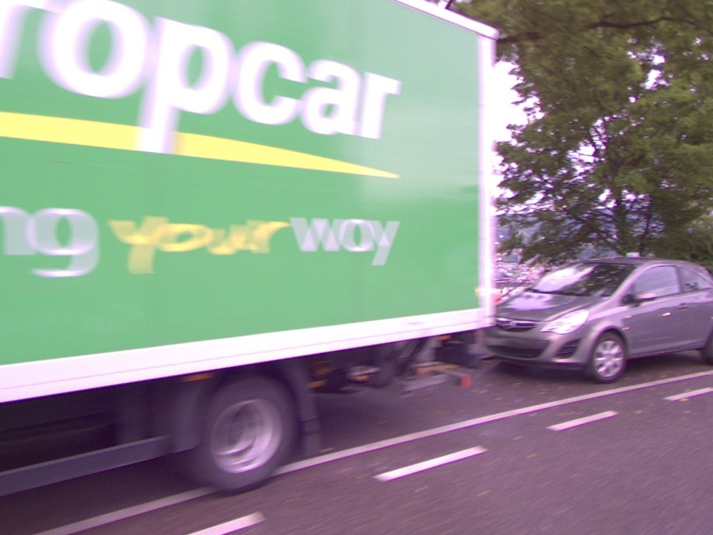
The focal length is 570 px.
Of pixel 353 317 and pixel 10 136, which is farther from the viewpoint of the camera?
pixel 353 317

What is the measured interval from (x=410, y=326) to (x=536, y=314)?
132 inches

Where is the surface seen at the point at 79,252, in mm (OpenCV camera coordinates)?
(-1373, -69, 2739)

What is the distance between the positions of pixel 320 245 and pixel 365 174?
0.63 m

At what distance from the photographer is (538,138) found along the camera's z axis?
58.3 ft

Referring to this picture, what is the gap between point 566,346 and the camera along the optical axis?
7015mm

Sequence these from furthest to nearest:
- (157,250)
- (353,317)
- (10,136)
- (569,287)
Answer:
(569,287)
(353,317)
(157,250)
(10,136)

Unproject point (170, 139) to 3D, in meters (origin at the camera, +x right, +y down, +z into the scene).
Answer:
(-1.01, -0.67, 3.04)

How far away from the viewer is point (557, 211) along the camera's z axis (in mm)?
17474

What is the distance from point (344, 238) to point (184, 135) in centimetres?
130

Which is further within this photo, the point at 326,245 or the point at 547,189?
the point at 547,189

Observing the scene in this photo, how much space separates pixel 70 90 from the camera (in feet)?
8.76

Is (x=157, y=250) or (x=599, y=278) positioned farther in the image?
(x=599, y=278)

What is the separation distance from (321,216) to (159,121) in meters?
1.20

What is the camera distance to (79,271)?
2735 millimetres

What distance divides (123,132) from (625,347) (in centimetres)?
643

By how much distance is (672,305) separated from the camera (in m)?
7.67

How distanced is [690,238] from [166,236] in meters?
17.1

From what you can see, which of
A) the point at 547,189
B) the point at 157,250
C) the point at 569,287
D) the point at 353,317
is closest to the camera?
the point at 157,250

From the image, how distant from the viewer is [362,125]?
4.02 meters

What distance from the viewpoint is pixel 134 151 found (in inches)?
115

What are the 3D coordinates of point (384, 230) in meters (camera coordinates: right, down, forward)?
(0.19, -0.26, 4.18)

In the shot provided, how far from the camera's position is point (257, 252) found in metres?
3.43
